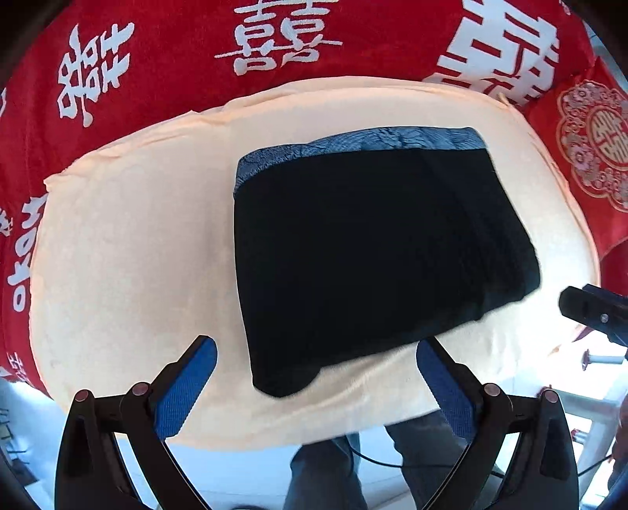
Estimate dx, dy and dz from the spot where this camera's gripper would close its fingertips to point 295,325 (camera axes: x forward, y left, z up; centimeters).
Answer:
(5.9, 1.6, -1.3)

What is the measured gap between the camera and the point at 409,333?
0.586 feet

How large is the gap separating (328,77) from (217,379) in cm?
45.0

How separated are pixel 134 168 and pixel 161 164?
0.056 m

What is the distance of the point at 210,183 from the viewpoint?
0.909ft

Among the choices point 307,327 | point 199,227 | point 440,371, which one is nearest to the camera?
point 440,371

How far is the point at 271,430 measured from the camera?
0.724 feet

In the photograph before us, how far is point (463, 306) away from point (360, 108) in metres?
0.297

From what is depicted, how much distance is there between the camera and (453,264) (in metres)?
0.183

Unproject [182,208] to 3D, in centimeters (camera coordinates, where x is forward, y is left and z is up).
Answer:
(26.8, 16.7, 7.2)

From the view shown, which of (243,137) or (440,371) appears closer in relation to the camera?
(440,371)

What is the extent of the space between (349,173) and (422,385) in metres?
0.226

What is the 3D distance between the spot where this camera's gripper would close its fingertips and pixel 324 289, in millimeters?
66

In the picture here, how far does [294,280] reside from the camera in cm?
19.7

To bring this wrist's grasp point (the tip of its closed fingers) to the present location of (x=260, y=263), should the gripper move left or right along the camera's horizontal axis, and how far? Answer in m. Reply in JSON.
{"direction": "left", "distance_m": 0.046}

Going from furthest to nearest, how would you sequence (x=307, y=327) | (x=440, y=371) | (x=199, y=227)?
(x=199, y=227), (x=307, y=327), (x=440, y=371)

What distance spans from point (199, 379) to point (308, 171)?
0.184 metres

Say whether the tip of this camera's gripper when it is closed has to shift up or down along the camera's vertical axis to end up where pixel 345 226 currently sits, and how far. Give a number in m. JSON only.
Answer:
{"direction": "up", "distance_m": 0.068}

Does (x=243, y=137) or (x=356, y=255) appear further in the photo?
(x=243, y=137)

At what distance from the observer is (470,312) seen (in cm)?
17.2

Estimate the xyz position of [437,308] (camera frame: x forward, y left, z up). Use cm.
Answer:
(17.7, -9.9, -3.5)

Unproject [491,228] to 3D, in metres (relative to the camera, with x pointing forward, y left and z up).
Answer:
(0.184, -0.166, 0.035)

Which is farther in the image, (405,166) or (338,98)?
(338,98)

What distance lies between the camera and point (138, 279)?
24.4 cm

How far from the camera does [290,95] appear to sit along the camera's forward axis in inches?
11.93

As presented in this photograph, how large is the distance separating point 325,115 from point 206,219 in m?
0.216

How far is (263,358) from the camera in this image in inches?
7.20
